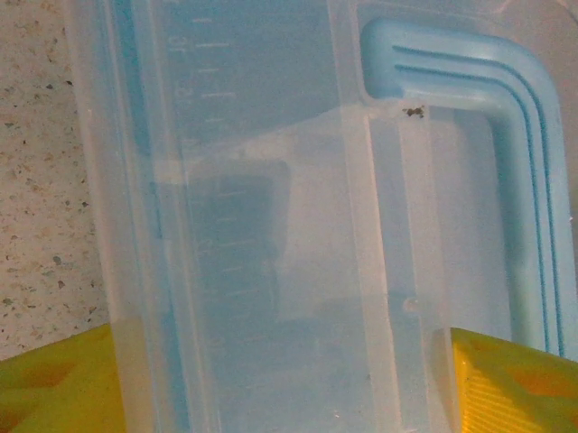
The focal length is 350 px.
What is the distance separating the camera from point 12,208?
161 millimetres

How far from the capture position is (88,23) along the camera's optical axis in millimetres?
171

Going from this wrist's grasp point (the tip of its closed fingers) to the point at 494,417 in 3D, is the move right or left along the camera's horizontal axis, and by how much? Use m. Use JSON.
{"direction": "right", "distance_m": 0.032}

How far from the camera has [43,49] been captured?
0.547 feet

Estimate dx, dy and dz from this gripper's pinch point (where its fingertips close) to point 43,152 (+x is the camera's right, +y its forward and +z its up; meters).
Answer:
(-0.118, 0.073, 0.065)

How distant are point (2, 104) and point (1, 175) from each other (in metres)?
0.033

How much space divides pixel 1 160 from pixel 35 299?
0.067 meters

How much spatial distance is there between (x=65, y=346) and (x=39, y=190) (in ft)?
0.401

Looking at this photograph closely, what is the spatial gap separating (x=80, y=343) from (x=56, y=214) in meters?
0.117

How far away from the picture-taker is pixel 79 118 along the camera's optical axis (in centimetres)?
17.2

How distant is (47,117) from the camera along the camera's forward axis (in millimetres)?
167

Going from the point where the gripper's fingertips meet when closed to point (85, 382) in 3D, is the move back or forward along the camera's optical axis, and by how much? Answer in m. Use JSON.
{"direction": "back", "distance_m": 0.032}

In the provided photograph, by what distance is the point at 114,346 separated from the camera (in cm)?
7.6

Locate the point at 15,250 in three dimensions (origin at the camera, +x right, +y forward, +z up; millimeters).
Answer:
(-127, 162, -16)

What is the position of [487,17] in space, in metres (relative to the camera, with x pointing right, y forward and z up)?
(0.157, 0.275, 0.157)

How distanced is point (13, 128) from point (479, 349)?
0.663 ft

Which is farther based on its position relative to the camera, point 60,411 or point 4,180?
point 4,180

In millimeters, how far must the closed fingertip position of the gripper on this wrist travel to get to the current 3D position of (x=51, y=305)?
137

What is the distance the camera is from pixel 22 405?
0.058 m

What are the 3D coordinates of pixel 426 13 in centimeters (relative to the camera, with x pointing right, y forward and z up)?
(10.1, 25.6, 14.9)

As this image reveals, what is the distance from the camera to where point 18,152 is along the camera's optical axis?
0.533 feet

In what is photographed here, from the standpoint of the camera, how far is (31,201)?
6.46 inches

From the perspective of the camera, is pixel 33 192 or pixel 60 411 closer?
pixel 60 411

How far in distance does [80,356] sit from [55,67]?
0.157 m

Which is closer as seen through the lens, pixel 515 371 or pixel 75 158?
pixel 515 371
